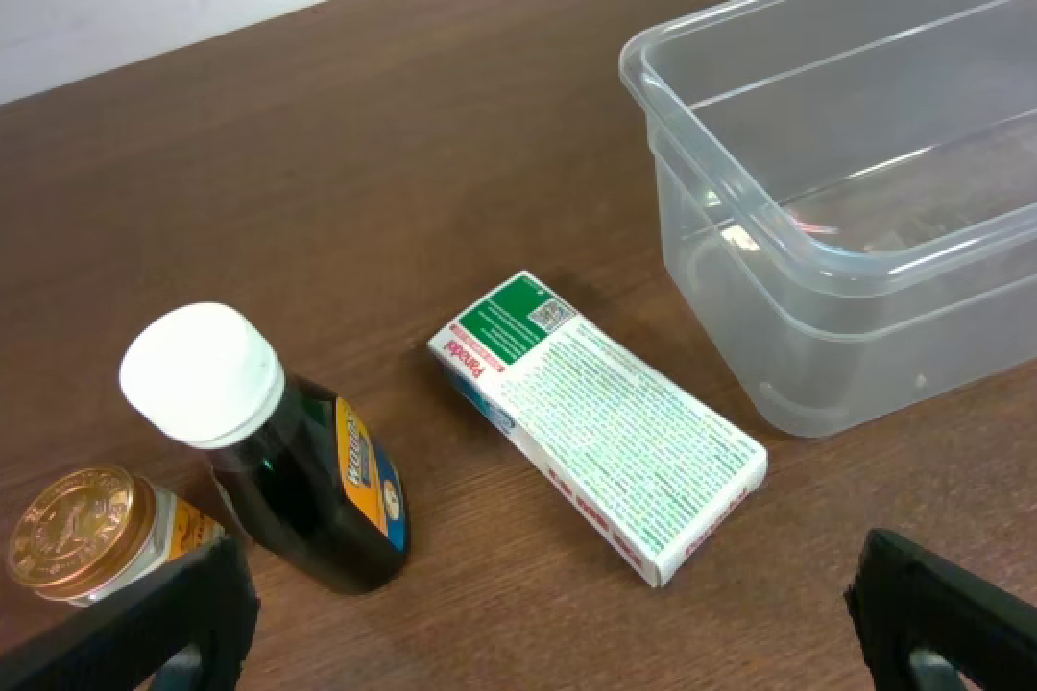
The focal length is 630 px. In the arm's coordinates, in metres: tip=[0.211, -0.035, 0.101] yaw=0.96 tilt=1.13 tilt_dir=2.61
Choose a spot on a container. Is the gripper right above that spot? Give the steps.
Container: pixel (106, 526)
Spot straight below the gripper: below the image
Error right in the image ≈ -0.144 m
Error up in the image ≈ 0.037 m
Image right, in the arm's axes = (cos(yaw), sin(yaw)) = (cos(0.96), sin(0.96)) = (0.574, 0.819)
Image up, in the arm's axes = (-sin(yaw), cos(yaw)) = (-0.819, 0.574)
Move = error right × image right + error up × image up = -0.144 × (0.574, 0.819) + 0.037 × (-0.819, 0.574) = (-0.113, -0.097) m
Goal = tip + move = (0.211, -0.035) + (-0.113, -0.097) = (0.098, -0.132) m
Length of the move = √((-0.113)² + (-0.097)²) = 0.149 m
Lined up (within 0.02 m)? 0.149 ≥ 0.02, so no
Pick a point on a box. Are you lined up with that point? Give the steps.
Box: pixel (648, 461)
Spot straight below the gripper: below the image
Error right in the image ≈ 0.015 m
Error up in the image ≈ 0.062 m
Image right, in the arm's axes = (cos(yaw), sin(yaw)) = (cos(0.96), sin(0.96)) = (0.574, 0.819)
Image up, in the arm's axes = (-sin(yaw), cos(yaw)) = (-0.819, 0.574)
Move = error right × image right + error up × image up = 0.015 × (0.574, 0.819) + 0.062 × (-0.819, 0.574) = (-0.042, 0.048) m
Goal = tip + move = (0.211, -0.035) + (-0.042, 0.048) = (0.169, 0.013) m
Length of the move = √((-0.042)² + 0.048²) = 0.064 m
Lined up (within 0.02 m)? 0.064 ≥ 0.02, so no
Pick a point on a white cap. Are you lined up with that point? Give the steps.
White cap: pixel (200, 363)
Spot straight below the gripper: below the image
Error right in the image ≈ -0.080 m
Error up in the image ≈ 0.049 m
Image right, in the arm's axes = (cos(yaw), sin(yaw)) = (cos(0.96), sin(0.96)) = (0.574, 0.819)
Image up, in the arm's axes = (-sin(yaw), cos(yaw)) = (-0.819, 0.574)
Move = error right × image right + error up × image up = -0.080 × (0.574, 0.819) + 0.049 × (-0.819, 0.574) = (-0.086, -0.037) m
Goal = tip + move = (0.211, -0.035) + (-0.086, -0.037) = (0.125, -0.072) m
Length of the move = √((-0.086)² + (-0.037)²) = 0.094 m
Lined up (within 0.02 m)? 0.094 ≥ 0.02, so no
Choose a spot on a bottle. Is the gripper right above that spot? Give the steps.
Bottle: pixel (308, 478)
Spot straight below the gripper: below the image
Error right in the image ≈ -0.073 m
Error up in the image ≈ 0.040 m
Image right, in the arm's axes = (cos(yaw), sin(yaw)) = (cos(0.96), sin(0.96)) = (0.574, 0.819)
Image up, in the arm's axes = (-sin(yaw), cos(yaw)) = (-0.819, 0.574)
Move = error right × image right + error up × image up = -0.073 × (0.574, 0.819) + 0.040 × (-0.819, 0.574) = (-0.075, -0.037) m
Goal = tip + move = (0.211, -0.035) + (-0.075, -0.037) = (0.136, -0.072) m
Length of the move = √((-0.075)² + (-0.037)²) = 0.084 m
Lined up (within 0.02 m)? 0.084 ≥ 0.02, so no
